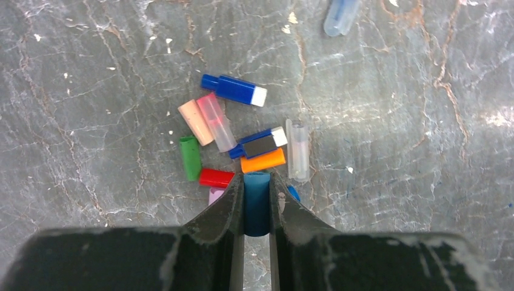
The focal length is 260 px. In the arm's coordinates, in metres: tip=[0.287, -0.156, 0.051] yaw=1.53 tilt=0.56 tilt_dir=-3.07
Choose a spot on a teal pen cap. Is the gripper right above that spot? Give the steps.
Teal pen cap: at (257, 206)
Going straight down, the gripper lands at: (261, 158)
Gap right in the picture ~ 0.002 m
Gap up in the picture ~ -0.001 m
Picture right, in the arm's axes = (cos(yaw), sin(yaw)) = (cos(1.53), sin(1.53)) = (0.041, 0.999)
Picture up, in the arm's axes = (-sin(yaw), cos(yaw)) = (-0.999, 0.041)
Move = gap right * picture right + gap up * picture up = 0.002 * (0.041, 0.999) + (-0.001) * (-0.999, 0.041) = (0.001, 0.002) m
Goal = tip + move = (0.287, -0.156) + (0.001, 0.002) = (0.288, -0.154) m
Distance to move = sqrt(0.001**2 + 0.002**2) = 0.002 m
Lined up (within 0.02 m)? 0.002 < 0.02, so yes
